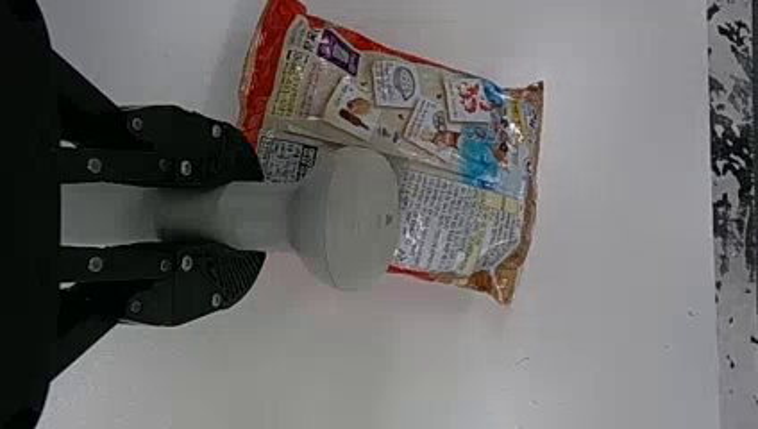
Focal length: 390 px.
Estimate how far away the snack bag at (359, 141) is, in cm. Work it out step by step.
Real size: about 20.6 cm
Edge pixels: (241, 101), (534, 200)
Size in pixels = sqrt((534 - 241)^2 + (200 - 101)^2) = 309 px
Distance = focal length * real size / size in pixels = 390 * 20.6 / 309 = 26.0 cm
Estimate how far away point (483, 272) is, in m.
0.265
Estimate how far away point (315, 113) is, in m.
0.236
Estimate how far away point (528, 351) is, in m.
0.305
